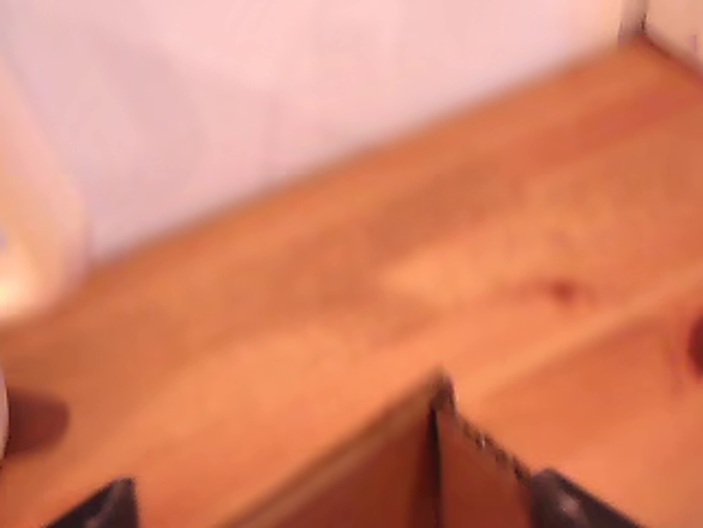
Euclidean the spot at (359,513)–the spot at (518,51) (meters): 0.379
sensor-to-spot at (81,42) distance (meters): 0.423
the spot at (518,51) camera range (meters): 0.564
distance from the spot at (339,396) to the spot at (636,16) (meters): 0.311
depth reading for the spot at (376,151) (meters): 0.547
